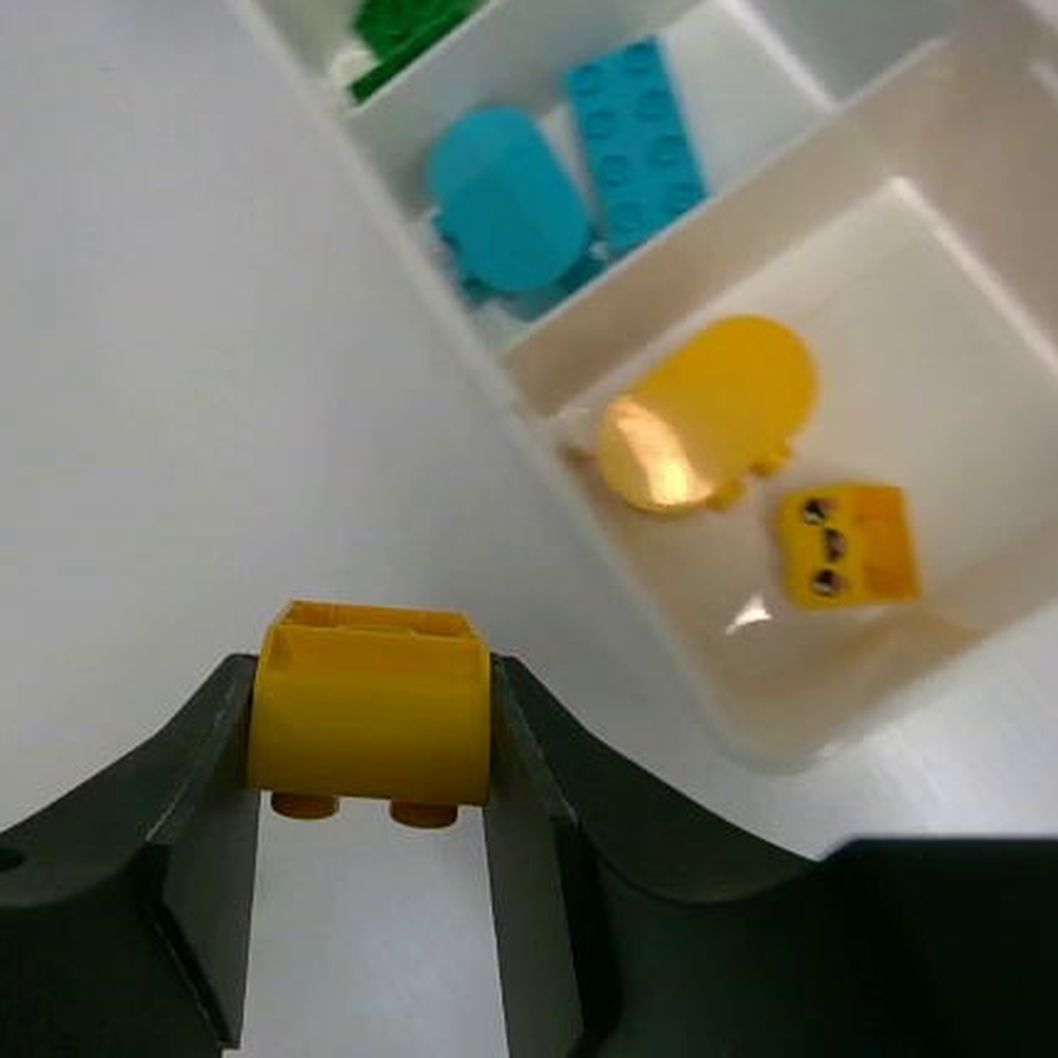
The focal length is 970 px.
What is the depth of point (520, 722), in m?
0.113
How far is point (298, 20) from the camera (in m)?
0.335
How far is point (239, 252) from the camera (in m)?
0.366
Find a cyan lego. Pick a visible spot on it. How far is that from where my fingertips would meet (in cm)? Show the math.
Where the fingertips would meet: at (371, 679), depth ≈ 14.9 cm
Cyan lego: at (643, 158), depth ≈ 29.1 cm
Ahead = object depth - fingertip depth = 29.1 - 14.9 = 14.2 cm
Right of the fingertips ≈ 8.0 cm
Down from the fingertips ≈ -13.6 cm
Distance = sqrt(ahead^2 + right^2 + down^2) = sqrt(14.2^2 + 8.0^2 + (-13.6)^2) = 21.2 cm
